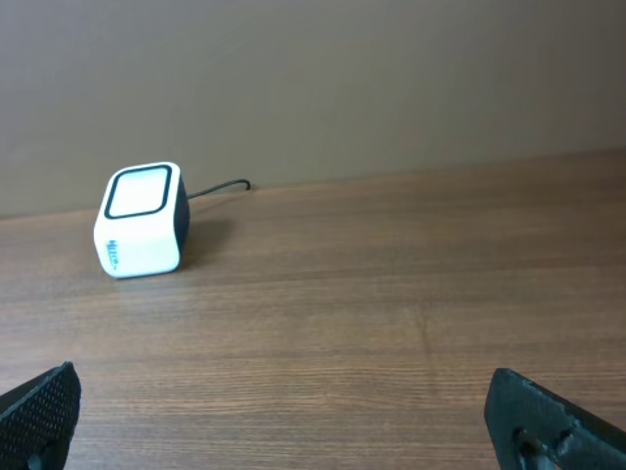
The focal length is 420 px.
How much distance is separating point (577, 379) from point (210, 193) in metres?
0.498

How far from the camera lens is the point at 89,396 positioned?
31.6cm

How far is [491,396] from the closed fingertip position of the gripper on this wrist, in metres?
0.047

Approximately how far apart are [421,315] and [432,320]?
1.0 cm

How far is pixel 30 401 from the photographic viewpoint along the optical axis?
0.073m

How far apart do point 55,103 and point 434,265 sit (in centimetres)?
54.7

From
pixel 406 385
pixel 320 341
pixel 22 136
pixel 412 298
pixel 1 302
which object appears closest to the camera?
pixel 406 385

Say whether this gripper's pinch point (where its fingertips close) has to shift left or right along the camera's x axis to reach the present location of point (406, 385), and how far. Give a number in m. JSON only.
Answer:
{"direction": "right", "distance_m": 0.071}

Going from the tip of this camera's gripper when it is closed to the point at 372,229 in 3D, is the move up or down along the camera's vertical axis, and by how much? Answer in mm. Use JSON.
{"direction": "up", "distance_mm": 41}

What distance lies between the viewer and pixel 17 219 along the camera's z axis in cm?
63.8

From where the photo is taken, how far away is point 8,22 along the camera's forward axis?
0.517 meters

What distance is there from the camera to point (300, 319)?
368 mm

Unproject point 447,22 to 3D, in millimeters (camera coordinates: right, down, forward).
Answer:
(162, -256, 520)

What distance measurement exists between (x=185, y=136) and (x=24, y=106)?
0.235 metres

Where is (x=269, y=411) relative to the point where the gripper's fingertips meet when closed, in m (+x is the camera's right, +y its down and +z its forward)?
(-0.023, 0.087, 0.196)

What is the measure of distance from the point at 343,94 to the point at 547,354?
390mm

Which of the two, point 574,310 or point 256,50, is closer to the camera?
point 574,310

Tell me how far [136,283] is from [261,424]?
0.776 feet

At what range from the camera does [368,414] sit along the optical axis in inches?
11.08

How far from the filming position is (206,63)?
54.3 centimetres

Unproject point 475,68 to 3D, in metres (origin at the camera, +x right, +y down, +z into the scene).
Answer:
(0.204, -0.210, 0.546)

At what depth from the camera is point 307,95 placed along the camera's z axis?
1.846ft

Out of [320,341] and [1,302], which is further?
[1,302]

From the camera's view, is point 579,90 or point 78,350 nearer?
point 78,350

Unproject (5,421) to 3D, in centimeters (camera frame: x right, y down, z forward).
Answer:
(-5.2, 3.1, 6.7)

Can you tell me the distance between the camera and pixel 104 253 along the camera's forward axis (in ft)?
1.440

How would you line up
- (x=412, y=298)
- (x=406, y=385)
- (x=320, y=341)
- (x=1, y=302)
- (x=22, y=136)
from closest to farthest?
(x=406, y=385), (x=320, y=341), (x=412, y=298), (x=1, y=302), (x=22, y=136)
